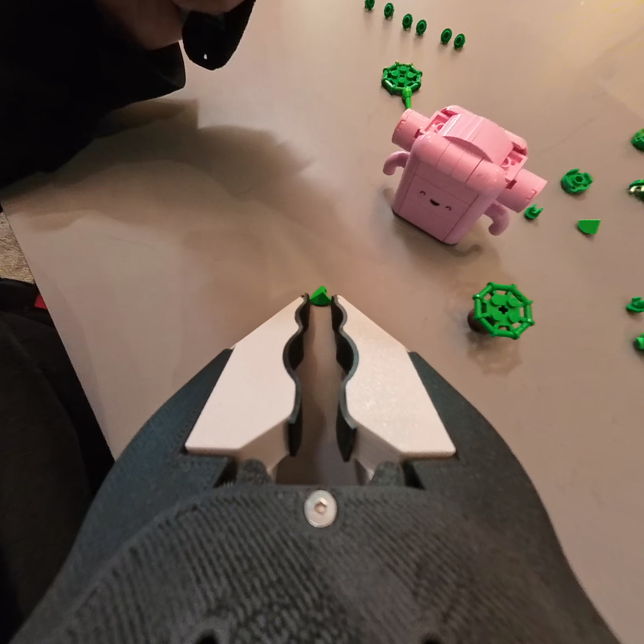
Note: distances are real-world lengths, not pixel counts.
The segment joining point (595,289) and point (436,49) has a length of 21.0 cm.
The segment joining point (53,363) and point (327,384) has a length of 15.3 cm.
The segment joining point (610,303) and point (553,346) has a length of 4.4 cm.
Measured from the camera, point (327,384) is 14.4 cm away.
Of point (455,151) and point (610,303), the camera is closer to point (455,151).
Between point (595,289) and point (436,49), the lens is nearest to point (595,289).
